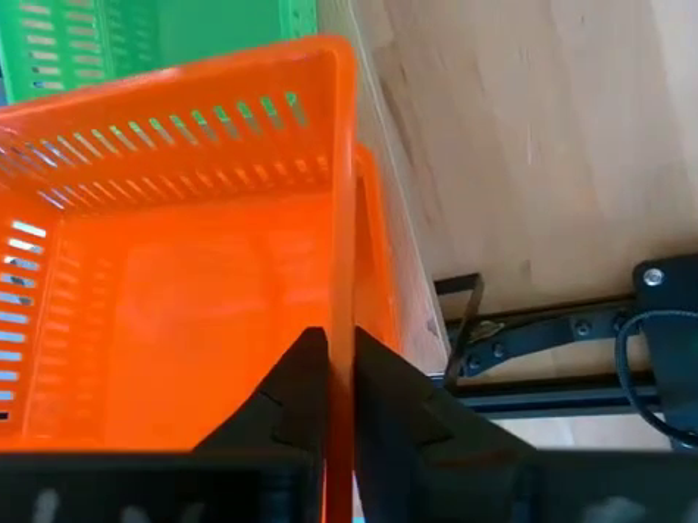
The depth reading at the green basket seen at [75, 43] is twenty-five centimetres.
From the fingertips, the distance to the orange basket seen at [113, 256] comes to fifteen centimetres.
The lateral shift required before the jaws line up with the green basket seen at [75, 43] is twelve centimetres left.
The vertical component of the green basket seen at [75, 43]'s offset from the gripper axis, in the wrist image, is eight centimetres up.
